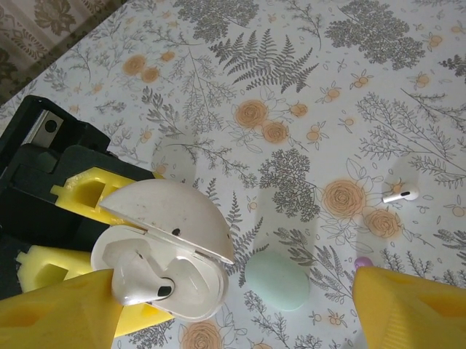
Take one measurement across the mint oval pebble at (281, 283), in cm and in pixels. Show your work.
True span ≈ 6.0 cm
Edge pixels: (247, 261), (307, 301)
Apparent span = sqrt((307 - 247)^2 + (301 - 261)^2) = 72 px
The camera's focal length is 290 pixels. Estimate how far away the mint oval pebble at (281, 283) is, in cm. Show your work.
Depth = focal length * true span / apparent span = 290 * 6.0 / 72 = 24.2 cm
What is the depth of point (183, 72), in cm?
40.5
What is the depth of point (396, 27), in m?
0.347
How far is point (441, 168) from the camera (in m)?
0.272
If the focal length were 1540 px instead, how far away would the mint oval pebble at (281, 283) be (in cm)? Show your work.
Depth = focal length * true span / apparent span = 1540 * 6.0 / 72 = 128.3 cm
